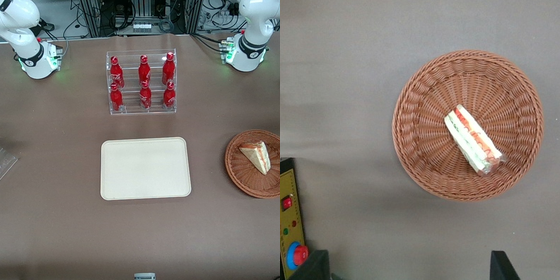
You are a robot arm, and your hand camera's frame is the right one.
how much do i slide the jaws over and up or down so they're lined up on the sandwich near (473, 138)
Answer in millimeters.
=> 88 millimeters to the right and 46 millimeters up
Would moving the gripper 200 millimeters in its pointing direction leave it still before the sandwich near (473, 138)?
=> yes
